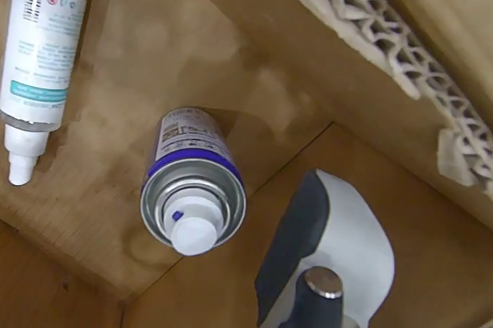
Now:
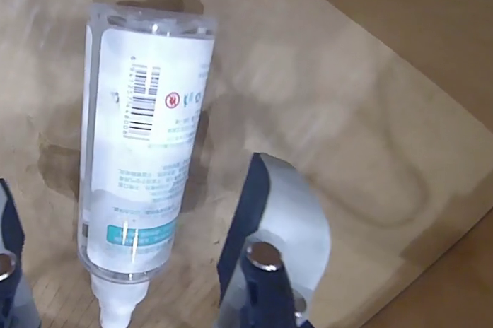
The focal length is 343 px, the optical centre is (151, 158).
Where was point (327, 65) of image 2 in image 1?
[181, 10]
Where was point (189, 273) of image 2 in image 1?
[81, 158]
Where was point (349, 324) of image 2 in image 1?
hidden
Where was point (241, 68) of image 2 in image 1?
[124, 4]
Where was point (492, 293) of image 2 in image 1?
[288, 198]
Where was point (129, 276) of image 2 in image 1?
[22, 122]
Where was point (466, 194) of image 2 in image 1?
[287, 129]
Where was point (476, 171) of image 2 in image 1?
[293, 111]
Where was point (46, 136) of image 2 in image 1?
out of view
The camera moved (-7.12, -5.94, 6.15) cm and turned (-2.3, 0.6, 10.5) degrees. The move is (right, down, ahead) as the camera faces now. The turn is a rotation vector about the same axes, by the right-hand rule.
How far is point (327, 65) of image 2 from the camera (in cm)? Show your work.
In image 1: (181, 10)
Lens distortion: small
Without the rotation = (181, 10) rotated by (2.3, -0.6, -10.5) degrees = (149, -9)
Parallax in x = 149 - 327 = -178 px
Pixels from centre = 149 - 151 = -2 px
Depth = (focal length · move right - pixels from centre · move ahead) / parallax = (343 · (-7.12) - (-2) · 6.15) / (-178) = (-2442.16 - (-12.3)) / (-178) = -2429.86 / (-178) = 13.7 cm
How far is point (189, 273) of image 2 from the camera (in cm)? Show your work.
In image 1: (81, 158)
Lens distortion: small
Without the rotation = (81, 158) rotated by (2.3, -0.6, -10.5) degrees = (77, 157)
Parallax in y = 157 - 273 = -116 px
Pixels from centre = 157 - 158 = -1 px
Depth = (focal length · move down - pixels from centre · move ahead) / parallax = (343 · (-5.94) - (-1) · 6.15) / (-116) = (-2037.42 - (-6.15)) / (-116) = -2031.27 / (-116) = 17.5 cm
